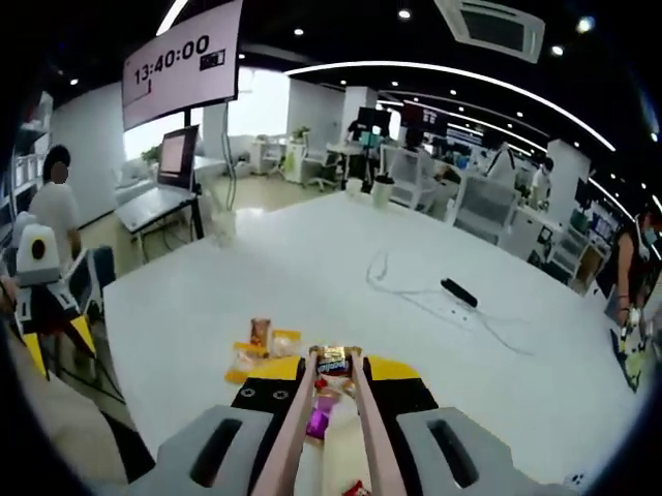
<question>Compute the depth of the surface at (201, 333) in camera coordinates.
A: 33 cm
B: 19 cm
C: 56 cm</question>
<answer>A: 33 cm</answer>
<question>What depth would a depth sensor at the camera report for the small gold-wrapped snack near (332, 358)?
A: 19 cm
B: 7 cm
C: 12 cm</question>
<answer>C: 12 cm</answer>
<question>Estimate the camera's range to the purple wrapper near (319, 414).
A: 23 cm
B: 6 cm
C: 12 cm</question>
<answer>A: 23 cm</answer>
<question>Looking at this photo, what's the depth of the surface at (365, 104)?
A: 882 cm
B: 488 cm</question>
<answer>B: 488 cm</answer>
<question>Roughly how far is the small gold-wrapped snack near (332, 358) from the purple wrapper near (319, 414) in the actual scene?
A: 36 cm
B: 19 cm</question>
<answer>B: 19 cm</answer>
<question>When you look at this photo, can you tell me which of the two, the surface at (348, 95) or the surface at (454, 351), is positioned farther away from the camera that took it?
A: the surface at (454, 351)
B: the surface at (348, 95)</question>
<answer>B: the surface at (348, 95)</answer>
